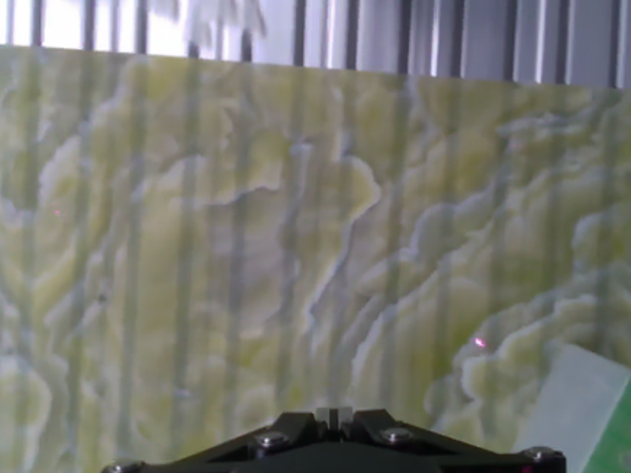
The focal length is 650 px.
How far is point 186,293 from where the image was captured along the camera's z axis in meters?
0.507

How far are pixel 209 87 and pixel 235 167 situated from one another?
0.063 meters

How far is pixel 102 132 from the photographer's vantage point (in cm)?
50.8

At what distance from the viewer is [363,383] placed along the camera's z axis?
1.644 feet

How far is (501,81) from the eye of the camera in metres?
0.493

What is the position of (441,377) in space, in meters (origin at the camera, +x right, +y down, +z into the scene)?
(0.097, 0.108, 0.498)

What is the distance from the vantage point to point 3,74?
510 mm

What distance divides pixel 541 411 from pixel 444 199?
0.171 meters

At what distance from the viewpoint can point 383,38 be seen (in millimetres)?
498

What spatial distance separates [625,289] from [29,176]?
1.511 feet

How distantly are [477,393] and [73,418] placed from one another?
0.310 m

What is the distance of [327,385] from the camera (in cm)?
50.2

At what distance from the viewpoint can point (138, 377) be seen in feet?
1.673

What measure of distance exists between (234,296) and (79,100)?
0.620ft

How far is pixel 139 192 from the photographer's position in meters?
0.508

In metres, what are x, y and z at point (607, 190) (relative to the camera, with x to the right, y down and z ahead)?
(0.221, -0.035, 0.489)

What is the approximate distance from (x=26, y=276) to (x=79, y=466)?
151mm

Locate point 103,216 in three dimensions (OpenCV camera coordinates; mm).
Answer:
(-161, -15, 509)
